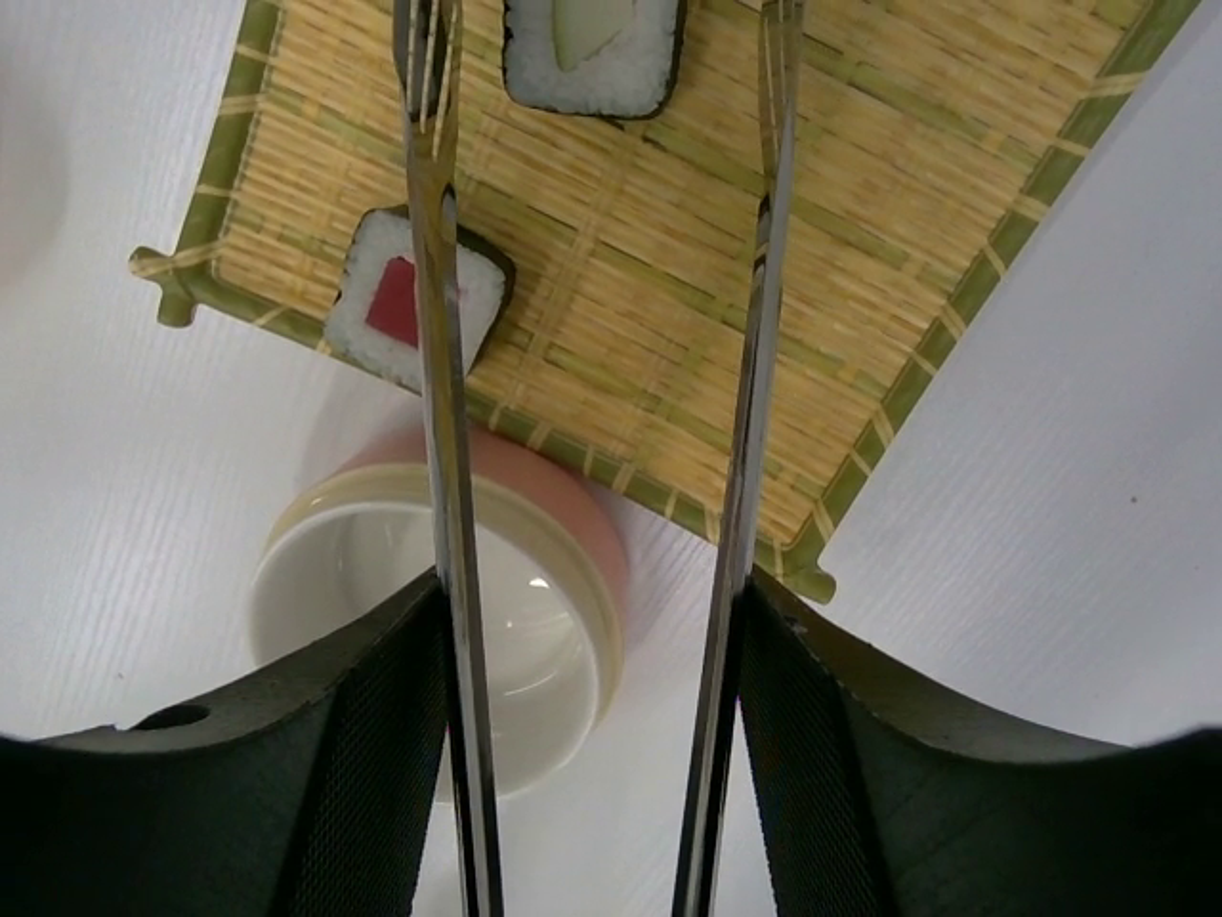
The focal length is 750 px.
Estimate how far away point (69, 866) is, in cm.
4.4
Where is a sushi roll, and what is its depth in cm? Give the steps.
Location: (600, 58)
Edges: (503, 59), (678, 59)
Size in pixels = 678 - 503 = 175 px
Physical size ≈ 4.2 cm
Distance = focal length · physical size / size in pixels = 750 · 4.2 / 175 = 18.0 cm
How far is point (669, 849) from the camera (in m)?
0.314
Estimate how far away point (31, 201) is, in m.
0.235
